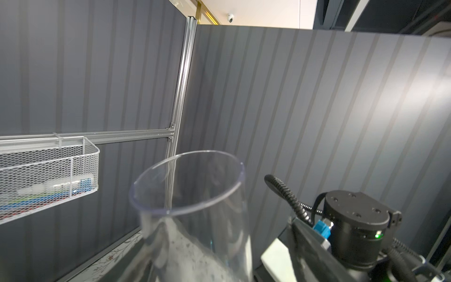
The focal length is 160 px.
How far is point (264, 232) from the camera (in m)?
0.67
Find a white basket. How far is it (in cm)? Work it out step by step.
Pixel: (49, 168)
Edge pixels: (44, 138), (51, 206)
Apparent size = sqrt((51 - 44)^2 + (206 - 138)^2) = 68 px
Actual size ≈ 15.6 cm
Depth = focal length * actual size / apparent size = 160 * 15.6 / 68 = 36.7 cm
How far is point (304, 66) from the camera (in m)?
0.55
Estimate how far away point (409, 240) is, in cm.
48.6
